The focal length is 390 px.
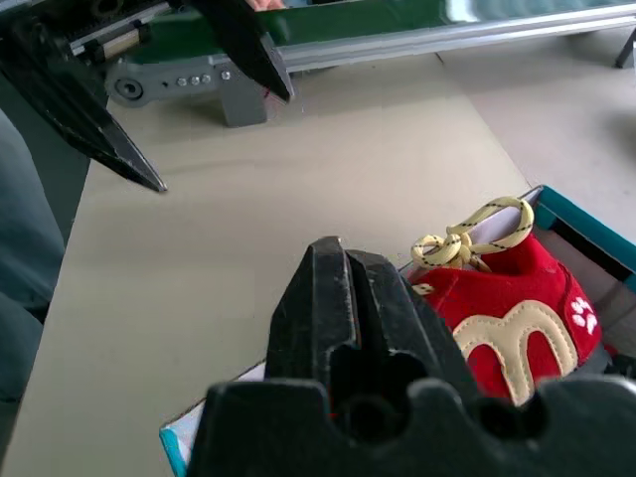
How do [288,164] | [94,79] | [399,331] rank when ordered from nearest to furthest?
[399,331] < [94,79] < [288,164]

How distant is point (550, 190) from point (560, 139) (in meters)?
0.214

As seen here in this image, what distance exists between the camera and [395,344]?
0.066m

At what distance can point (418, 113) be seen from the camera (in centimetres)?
41.6

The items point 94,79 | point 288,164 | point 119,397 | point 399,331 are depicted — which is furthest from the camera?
point 288,164

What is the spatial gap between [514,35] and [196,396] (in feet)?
1.567

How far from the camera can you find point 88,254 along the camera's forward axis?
310 millimetres

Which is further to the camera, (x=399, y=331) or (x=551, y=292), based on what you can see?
(x=551, y=292)

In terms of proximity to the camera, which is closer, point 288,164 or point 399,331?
point 399,331

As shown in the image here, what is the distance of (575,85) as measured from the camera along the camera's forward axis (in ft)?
1.434

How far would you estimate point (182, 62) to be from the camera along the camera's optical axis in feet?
1.090

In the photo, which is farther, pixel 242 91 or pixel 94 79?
pixel 242 91

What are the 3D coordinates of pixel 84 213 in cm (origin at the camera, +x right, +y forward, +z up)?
(-20.2, 33.8, 2.5)

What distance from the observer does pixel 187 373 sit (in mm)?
247

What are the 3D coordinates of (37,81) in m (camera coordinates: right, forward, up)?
(-0.104, 0.143, 0.060)

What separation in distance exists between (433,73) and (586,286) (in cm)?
32.8

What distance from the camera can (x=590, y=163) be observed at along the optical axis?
0.361 meters

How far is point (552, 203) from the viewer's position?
218 millimetres

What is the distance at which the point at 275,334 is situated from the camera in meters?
0.071

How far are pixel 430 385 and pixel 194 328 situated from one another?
0.233 meters

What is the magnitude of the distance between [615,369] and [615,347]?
1.3cm

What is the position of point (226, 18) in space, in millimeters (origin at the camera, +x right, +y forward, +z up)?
(-47, 199, 115)

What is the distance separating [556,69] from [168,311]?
49.9 centimetres
